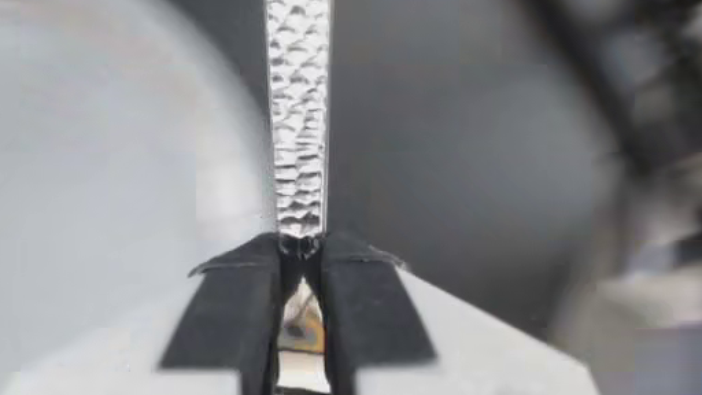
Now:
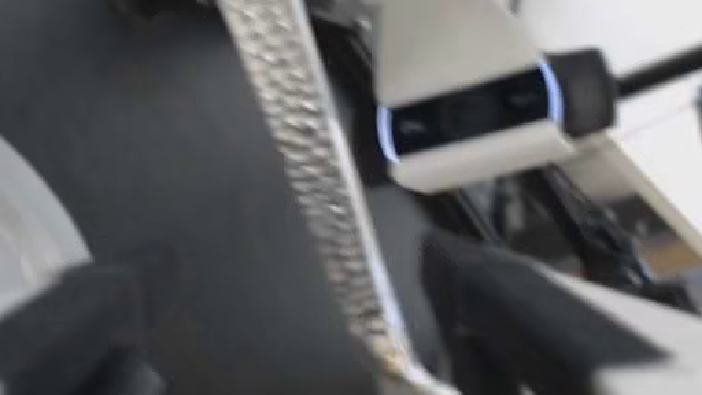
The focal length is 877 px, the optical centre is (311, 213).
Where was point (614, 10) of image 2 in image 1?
out of view
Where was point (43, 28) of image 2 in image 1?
out of view
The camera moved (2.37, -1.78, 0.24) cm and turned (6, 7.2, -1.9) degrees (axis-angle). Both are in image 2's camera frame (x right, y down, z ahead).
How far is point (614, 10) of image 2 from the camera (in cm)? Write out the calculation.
In image 1: out of view, so can't triangulate
Depth by eye ≈ 94.9 cm
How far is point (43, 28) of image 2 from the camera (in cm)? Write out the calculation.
In image 1: out of view, so can't triangulate
Depth by eye ≈ 45.8 cm
